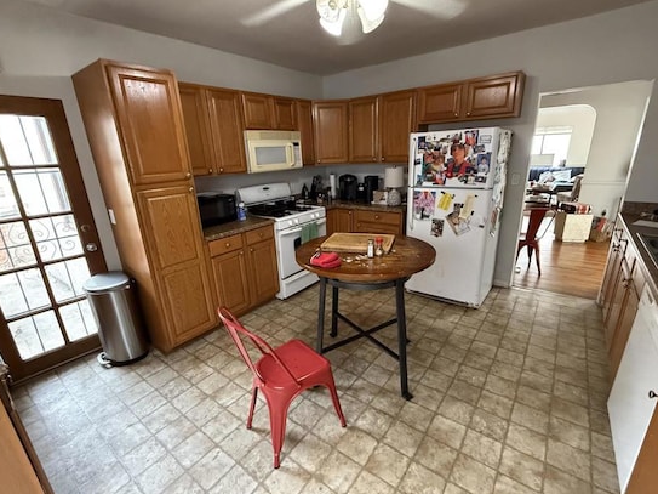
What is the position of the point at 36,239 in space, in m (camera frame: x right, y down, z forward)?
(-2.14, -0.05, 2.25)

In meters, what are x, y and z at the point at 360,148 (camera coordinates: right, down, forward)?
(0.39, -1.22, 3.82)

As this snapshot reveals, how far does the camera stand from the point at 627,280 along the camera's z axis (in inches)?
77.2

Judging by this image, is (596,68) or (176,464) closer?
(176,464)

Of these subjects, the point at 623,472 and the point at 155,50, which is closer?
the point at 623,472

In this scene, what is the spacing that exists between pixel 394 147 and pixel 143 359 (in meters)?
3.27

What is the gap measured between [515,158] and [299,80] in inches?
109

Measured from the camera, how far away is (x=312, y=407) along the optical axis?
6.43 feet

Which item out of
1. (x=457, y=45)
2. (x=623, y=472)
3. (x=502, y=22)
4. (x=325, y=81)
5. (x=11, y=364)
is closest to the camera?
(x=623, y=472)

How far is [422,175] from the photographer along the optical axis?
2970 mm

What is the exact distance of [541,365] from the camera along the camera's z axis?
224 cm

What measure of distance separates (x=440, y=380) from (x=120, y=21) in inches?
141

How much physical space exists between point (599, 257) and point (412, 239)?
3.83 metres

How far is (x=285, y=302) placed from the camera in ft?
11.0

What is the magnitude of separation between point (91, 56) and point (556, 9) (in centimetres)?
359

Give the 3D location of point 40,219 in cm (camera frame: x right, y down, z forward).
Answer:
(-210, -20, 224)

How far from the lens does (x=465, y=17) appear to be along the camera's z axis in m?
2.50

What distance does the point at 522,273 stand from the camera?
3.91 m

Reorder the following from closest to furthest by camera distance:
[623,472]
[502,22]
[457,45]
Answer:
1. [623,472]
2. [502,22]
3. [457,45]

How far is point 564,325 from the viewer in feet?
8.94

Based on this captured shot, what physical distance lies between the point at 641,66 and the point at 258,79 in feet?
11.6

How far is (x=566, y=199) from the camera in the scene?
613cm

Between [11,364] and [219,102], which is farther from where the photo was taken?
[219,102]
